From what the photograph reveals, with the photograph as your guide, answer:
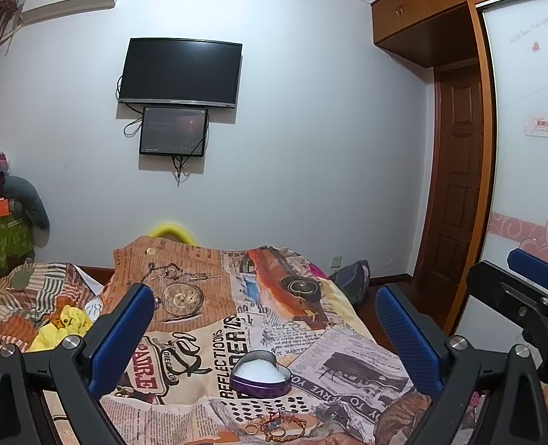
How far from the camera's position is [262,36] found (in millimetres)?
1456

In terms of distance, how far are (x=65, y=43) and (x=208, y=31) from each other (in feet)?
3.394

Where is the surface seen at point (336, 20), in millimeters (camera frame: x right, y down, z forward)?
(496, -1528, 1557)

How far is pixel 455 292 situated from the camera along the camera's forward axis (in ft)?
5.544

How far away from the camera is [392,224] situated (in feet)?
6.863

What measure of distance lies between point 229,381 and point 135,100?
4.940 ft

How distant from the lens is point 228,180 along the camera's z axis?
1.623 m

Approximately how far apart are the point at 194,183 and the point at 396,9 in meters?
1.928

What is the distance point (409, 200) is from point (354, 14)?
5.379ft

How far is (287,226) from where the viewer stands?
1812mm

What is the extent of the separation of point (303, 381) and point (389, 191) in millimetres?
1898

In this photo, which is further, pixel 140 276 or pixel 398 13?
pixel 398 13

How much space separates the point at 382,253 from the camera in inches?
83.94

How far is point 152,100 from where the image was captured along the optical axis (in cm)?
130.4

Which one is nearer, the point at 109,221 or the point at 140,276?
the point at 140,276

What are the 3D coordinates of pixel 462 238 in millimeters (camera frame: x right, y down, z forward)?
(1458, 138, 1684)

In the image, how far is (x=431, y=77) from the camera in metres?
1.839

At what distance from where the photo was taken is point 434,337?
73mm

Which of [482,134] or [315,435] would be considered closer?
[315,435]

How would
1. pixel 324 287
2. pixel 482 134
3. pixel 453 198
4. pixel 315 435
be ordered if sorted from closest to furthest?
pixel 315 435 < pixel 324 287 < pixel 482 134 < pixel 453 198

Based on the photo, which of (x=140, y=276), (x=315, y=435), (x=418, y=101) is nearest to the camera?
(x=315, y=435)

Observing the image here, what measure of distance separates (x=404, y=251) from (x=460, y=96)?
1.457m

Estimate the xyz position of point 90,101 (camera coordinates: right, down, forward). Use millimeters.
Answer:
(-1144, -741, 1238)
